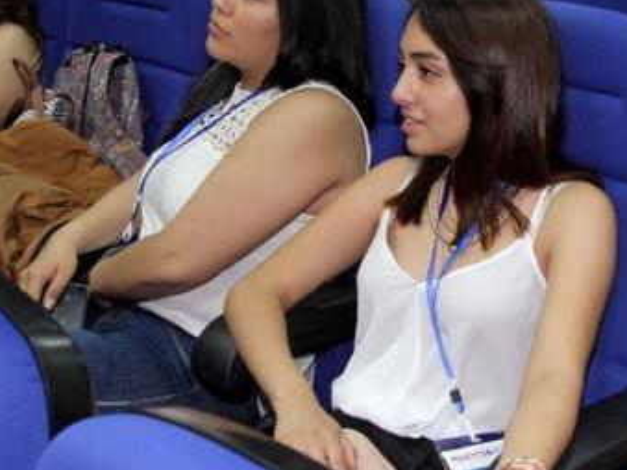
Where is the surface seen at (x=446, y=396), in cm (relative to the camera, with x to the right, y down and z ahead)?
(19, 22, 160)

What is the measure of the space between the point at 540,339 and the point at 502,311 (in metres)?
0.09

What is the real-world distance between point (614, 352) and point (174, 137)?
1.00m

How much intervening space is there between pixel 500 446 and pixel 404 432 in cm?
15

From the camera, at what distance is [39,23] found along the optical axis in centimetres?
298

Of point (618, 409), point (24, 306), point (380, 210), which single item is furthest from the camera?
point (380, 210)

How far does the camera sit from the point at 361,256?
176cm

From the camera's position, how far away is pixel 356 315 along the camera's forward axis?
180 centimetres

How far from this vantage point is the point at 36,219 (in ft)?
7.49

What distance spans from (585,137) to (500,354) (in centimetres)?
34

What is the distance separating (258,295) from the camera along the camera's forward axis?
5.62ft

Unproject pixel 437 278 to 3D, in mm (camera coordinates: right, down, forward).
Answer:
(172, 61, 1592)

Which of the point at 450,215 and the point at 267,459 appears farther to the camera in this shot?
the point at 450,215

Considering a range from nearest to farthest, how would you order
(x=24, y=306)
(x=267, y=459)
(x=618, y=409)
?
(x=267, y=459) < (x=24, y=306) < (x=618, y=409)

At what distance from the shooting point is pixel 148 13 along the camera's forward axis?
260cm

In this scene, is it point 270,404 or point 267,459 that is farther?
point 270,404

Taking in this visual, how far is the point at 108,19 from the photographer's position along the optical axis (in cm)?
271

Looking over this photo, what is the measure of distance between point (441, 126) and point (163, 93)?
1.10 m

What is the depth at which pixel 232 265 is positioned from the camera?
1.93 meters

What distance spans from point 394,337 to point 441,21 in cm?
45

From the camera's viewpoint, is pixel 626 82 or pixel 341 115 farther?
pixel 341 115

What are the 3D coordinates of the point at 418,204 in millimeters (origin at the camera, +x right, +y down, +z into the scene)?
(153, -44, 1657)

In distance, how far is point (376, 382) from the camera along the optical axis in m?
1.64
